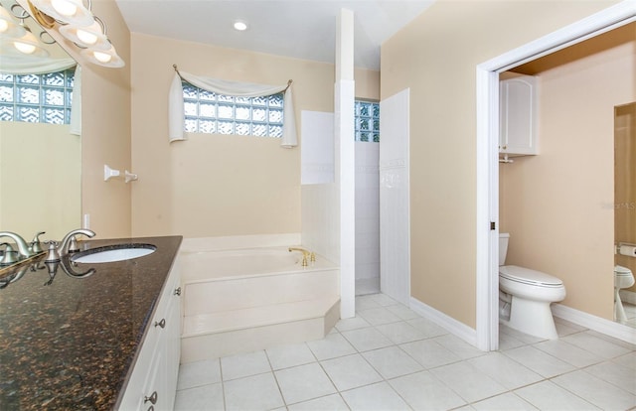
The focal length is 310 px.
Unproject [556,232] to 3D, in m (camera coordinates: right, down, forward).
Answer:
(2.11, 0.24, 2.72)

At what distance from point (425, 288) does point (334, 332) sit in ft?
2.94

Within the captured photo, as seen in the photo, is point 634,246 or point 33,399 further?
point 634,246

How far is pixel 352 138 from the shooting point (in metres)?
2.64

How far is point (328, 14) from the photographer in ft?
8.86

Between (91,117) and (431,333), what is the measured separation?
112 inches

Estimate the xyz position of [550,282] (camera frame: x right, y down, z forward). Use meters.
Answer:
(1.74, 0.58, 2.32)

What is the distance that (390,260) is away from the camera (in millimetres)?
3188

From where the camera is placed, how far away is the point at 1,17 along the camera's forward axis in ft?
3.92

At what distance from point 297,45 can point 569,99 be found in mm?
2580

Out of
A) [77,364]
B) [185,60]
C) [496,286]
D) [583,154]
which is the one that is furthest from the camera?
[185,60]

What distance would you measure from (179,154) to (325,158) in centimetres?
165

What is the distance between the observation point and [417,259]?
278 centimetres

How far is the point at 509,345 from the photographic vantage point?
87.0 inches

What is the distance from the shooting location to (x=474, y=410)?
60.4 inches

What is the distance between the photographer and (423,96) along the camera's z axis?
2.65 m

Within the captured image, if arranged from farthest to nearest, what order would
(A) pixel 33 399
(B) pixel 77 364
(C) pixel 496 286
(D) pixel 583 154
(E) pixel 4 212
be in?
1. (D) pixel 583 154
2. (C) pixel 496 286
3. (E) pixel 4 212
4. (B) pixel 77 364
5. (A) pixel 33 399

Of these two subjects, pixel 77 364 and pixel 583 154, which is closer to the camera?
pixel 77 364

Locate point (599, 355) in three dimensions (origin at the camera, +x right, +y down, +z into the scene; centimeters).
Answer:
(188, 100, 206)

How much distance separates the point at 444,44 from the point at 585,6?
98 centimetres

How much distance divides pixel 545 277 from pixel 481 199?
37.4 inches

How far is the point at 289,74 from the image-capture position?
3.64m
